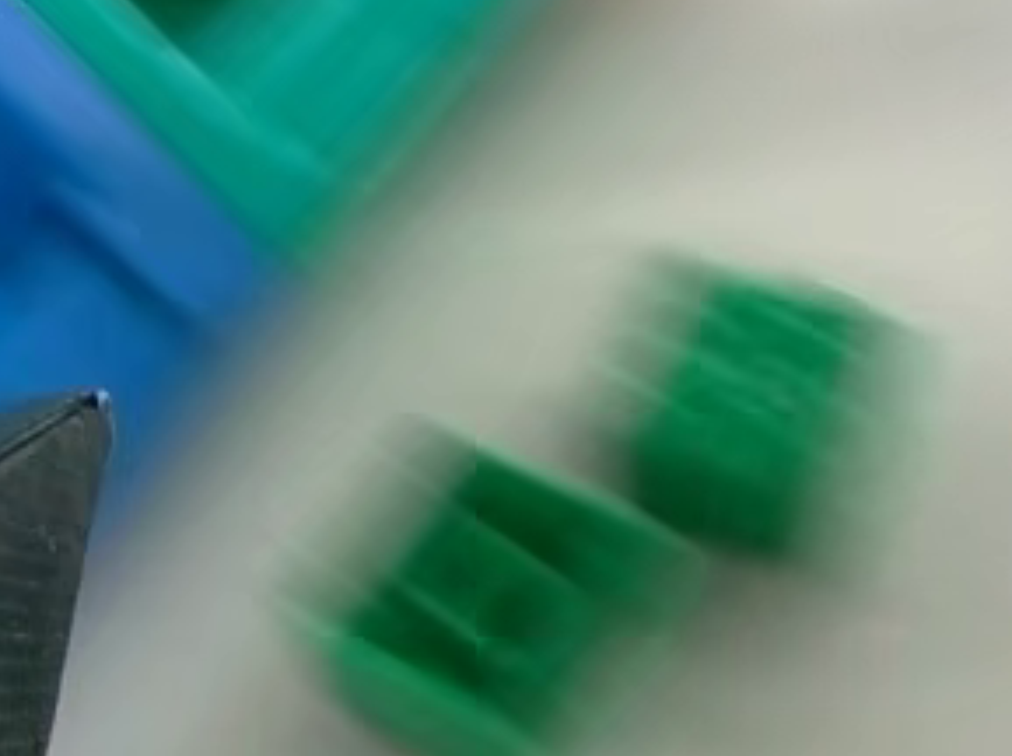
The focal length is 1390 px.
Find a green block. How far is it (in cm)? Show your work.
Position in the image: (470, 645)
Edges: (400, 737), (578, 490)
Size in pixels = √((578 − 400)² + (737 − 490)²) = 304 px
Physical size ≈ 3.7 cm
Distance = focal length × physical size / size in pixels = 1390 × 3.7 / 304 = 16.9 cm
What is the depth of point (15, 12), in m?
0.178
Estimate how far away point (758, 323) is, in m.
0.182
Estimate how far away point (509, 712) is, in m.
0.158
